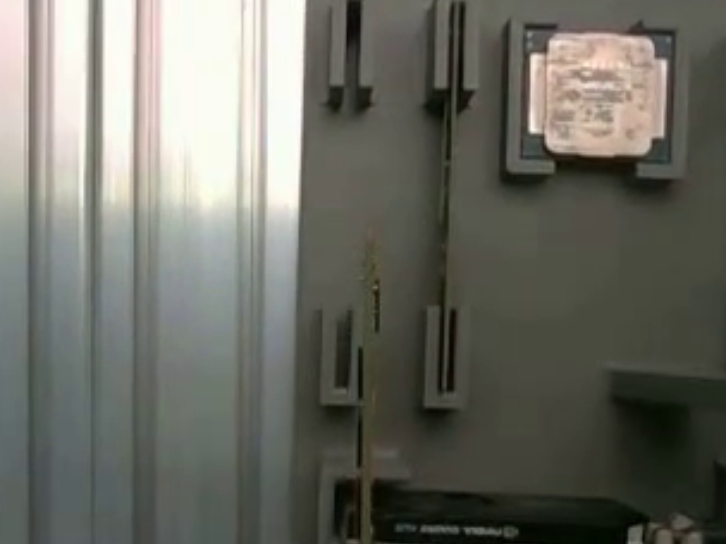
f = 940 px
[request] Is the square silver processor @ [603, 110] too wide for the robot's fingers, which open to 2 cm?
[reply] Yep.
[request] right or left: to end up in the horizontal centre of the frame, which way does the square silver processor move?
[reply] left
